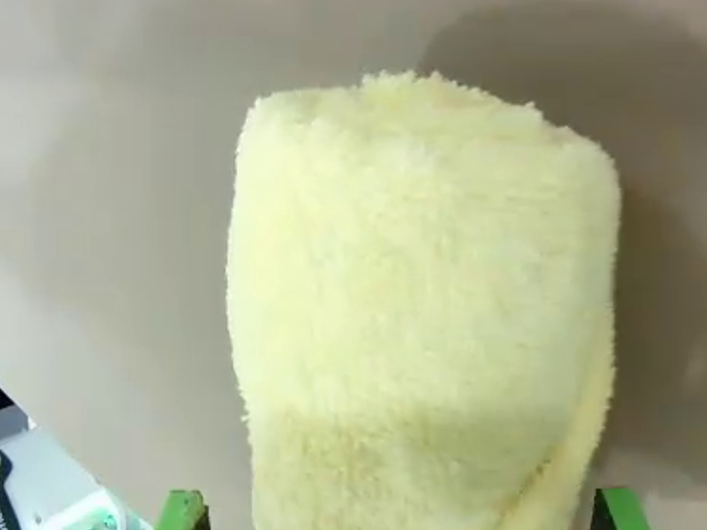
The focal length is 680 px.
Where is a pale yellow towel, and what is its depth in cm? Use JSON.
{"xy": [420, 403], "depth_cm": 11.2}
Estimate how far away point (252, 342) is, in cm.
11.8
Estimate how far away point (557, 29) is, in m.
0.145
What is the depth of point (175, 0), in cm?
21.5
